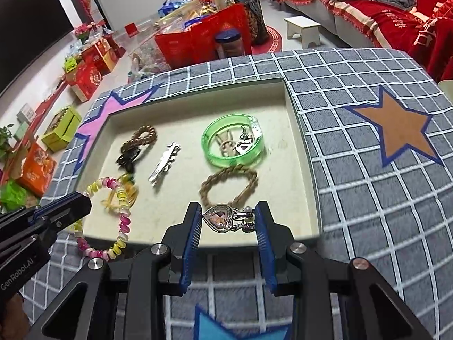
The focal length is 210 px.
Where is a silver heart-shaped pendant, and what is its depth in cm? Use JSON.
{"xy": [220, 217], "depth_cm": 12.4}
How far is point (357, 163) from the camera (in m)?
0.20
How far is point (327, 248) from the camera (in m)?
0.16
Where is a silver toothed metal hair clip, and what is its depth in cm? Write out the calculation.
Position in the image: (164, 164)
Edge pixels: (152, 185), (177, 142)
Apparent size = √((177 - 152)² + (185 - 142)²) = 50 px
Real size ≈ 6.4 cm
Distance from the camera = focal length × real size / apparent size = 210 × 6.4 / 50 = 26.9 cm
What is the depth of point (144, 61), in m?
0.75
